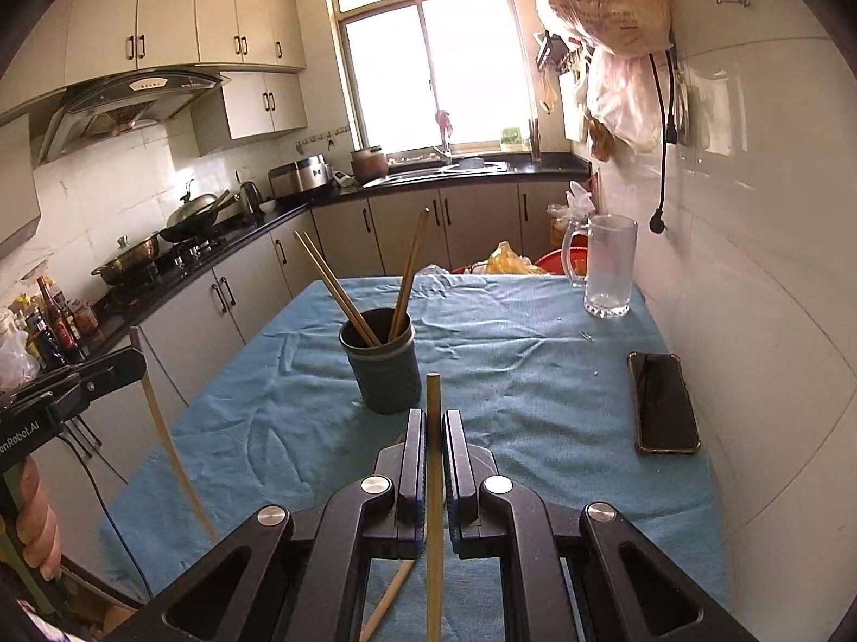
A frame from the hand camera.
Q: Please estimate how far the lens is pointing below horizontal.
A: 31°.
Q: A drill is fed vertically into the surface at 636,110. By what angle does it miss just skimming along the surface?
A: 13°.
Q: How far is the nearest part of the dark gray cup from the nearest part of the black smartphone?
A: 24.8 centimeters.
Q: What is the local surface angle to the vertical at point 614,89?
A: 5°.
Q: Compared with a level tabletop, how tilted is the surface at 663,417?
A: 4°.
